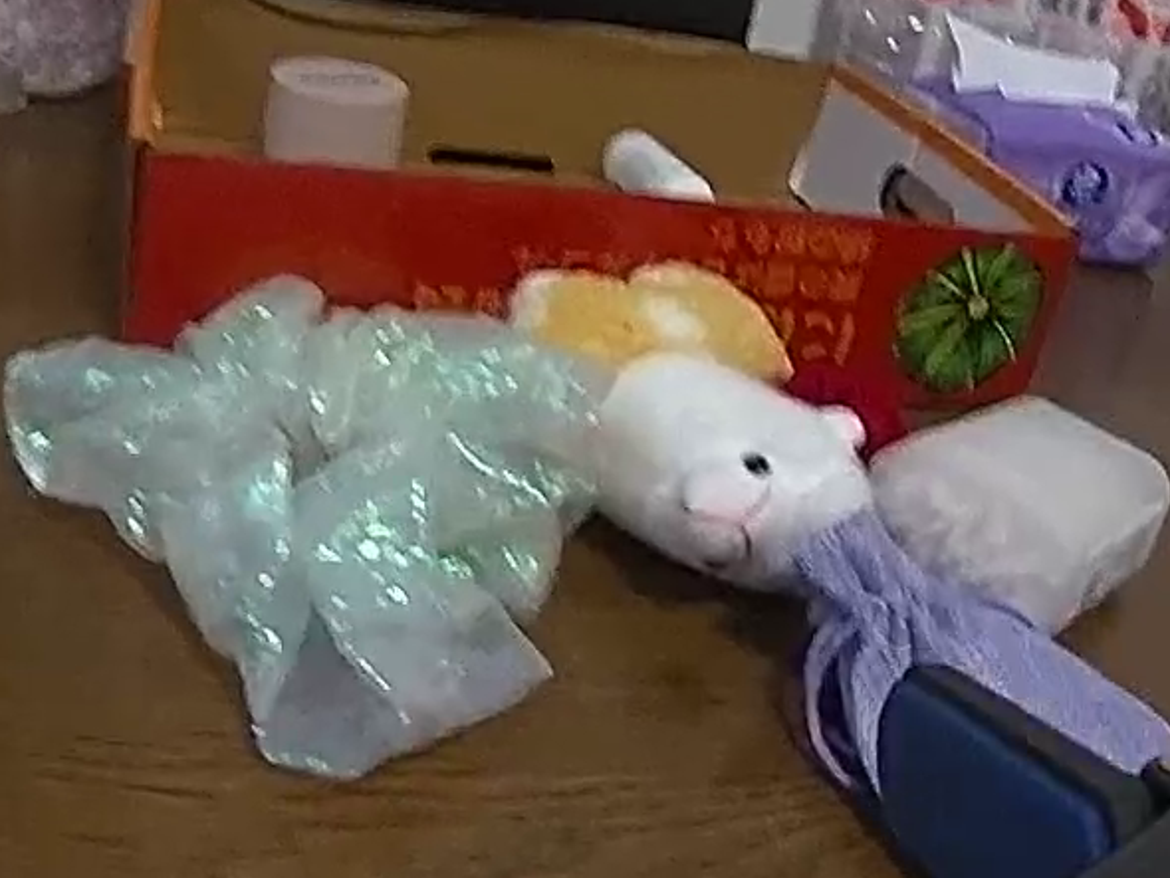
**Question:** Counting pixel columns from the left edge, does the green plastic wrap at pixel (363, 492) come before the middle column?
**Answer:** yes

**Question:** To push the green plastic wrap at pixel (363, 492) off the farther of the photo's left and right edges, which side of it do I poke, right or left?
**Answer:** left

